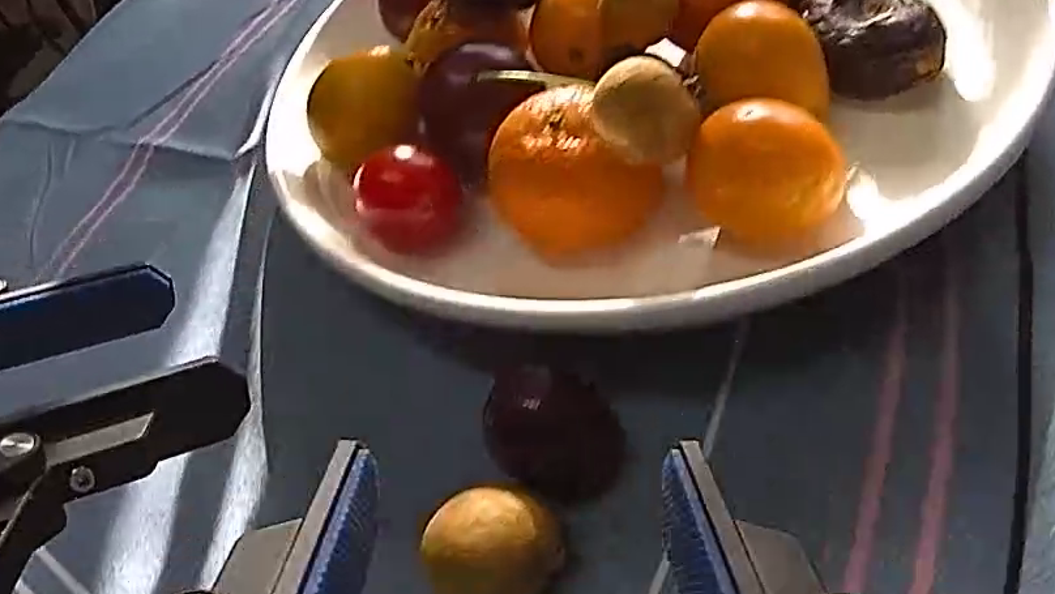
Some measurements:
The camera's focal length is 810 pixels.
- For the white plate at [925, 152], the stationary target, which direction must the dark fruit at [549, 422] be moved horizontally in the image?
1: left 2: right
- 2
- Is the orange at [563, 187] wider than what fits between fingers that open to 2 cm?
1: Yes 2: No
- 1
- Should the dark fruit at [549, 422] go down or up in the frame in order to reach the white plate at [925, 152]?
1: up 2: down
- 1
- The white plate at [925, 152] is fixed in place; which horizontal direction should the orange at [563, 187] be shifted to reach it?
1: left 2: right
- 2
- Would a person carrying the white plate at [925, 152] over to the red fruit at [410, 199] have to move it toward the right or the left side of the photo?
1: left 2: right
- 1
